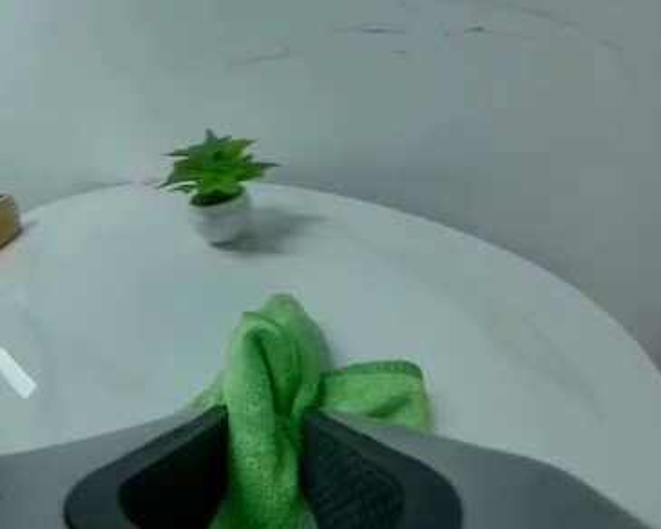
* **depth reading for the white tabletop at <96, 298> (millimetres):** 186
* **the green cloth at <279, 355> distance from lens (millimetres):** 112
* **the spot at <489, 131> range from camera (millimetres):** 291
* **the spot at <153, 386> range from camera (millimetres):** 128
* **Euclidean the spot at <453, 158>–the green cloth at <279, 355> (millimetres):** 317
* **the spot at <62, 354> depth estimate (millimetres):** 136
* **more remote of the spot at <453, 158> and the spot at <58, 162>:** spot at <58, 162>
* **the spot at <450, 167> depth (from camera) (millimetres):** 327
